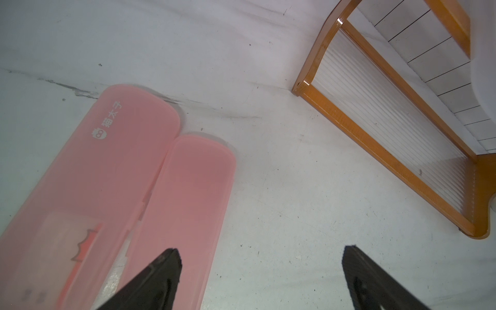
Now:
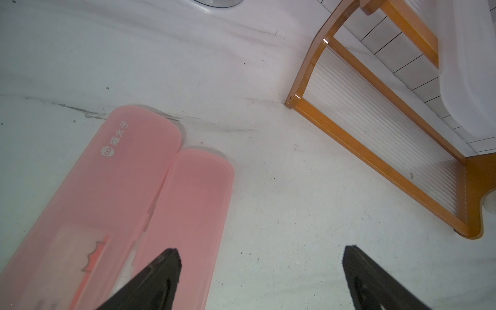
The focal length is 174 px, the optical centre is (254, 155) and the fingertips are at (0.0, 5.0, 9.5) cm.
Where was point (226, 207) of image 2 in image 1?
[226, 198]
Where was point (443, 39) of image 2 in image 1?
[476, 20]
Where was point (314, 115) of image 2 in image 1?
[322, 104]
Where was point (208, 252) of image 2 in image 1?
[207, 245]
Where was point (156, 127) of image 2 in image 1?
[152, 109]
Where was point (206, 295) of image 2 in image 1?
[204, 288]
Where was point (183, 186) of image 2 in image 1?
[181, 174]
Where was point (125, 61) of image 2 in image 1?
[119, 36]
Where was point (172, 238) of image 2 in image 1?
[169, 230]
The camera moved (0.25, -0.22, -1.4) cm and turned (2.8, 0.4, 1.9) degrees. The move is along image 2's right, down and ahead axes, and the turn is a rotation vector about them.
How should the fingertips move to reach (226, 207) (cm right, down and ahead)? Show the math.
Same point in image 1: (226, 198)
Lens distortion: small
Without the rotation = (226, 198) rotated by (-2.8, -0.4, -1.9) degrees = (226, 208)
Disparity in y = 208 - 207 = 1 px, too small to triangulate
Estimated depth ≈ 20.7 cm
Right of the camera ≈ -3.4 cm
Down from the camera ≈ 5.7 cm
Offset = (right, down, depth) - fingertips = (-3.4, 5.7, 20.7) - (0.0, 5.0, 9.5) = (-3.4, 0.7, 11.2) cm
Between the fingers? no
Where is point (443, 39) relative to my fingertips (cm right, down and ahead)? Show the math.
Same point in image 1: (476, 20)
Lens distortion: small
Without the rotation = (476, 20) rotated by (-2.8, -0.4, -1.9) degrees = (461, 27)
Disparity in x = 461 - 443 = 18 px
Pixels from centre = 461 - 254 = 207 px
Depth = (focal length · move right - pixels from centre · move ahead) / disparity = (174 · 0.25 - 207 · (-1.4)) / 18 = (43.5 - (-289.8)) / 18 = 333.3 / 18 = 18.5 cm
Right of the camera ≈ 20.1 cm
Down from the camera ≈ -11.6 cm
Offset = (right, down, depth) - fingertips = (20.1, -11.6, 18.5) - (0.0, 5.0, 9.5) = (20.1, -16.6, 9.0) cm
Between the fingers? no
